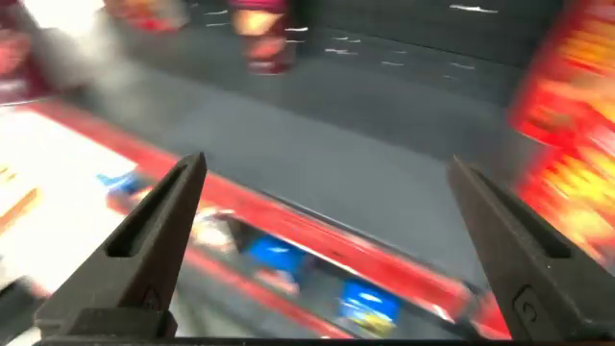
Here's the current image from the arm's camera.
1. Estimate how far from the lens the red can seen at (x=262, y=31) is. A rough figure will do. Spell it out.
four hundred sixty-three millimetres
2. Range to the surface at (x=166, y=148)? A rough figure will do. Spell it out.
four hundred eighteen millimetres
3. How far off is the surface at (x=307, y=308) from whoever took this picture? A rough figure will do. Spell it out.
six hundred sixteen millimetres
4. Could you tell me how far apart the surface at (x=166, y=148) and the surface at (x=437, y=212) really are? A rough figure will do. Spell it out.
three hundred forty-four millimetres
5. Please tell me the depth of the surface at (x=390, y=177) as seen from the camera. A rough figure will do. Spell it out.
three hundred sixty-two millimetres
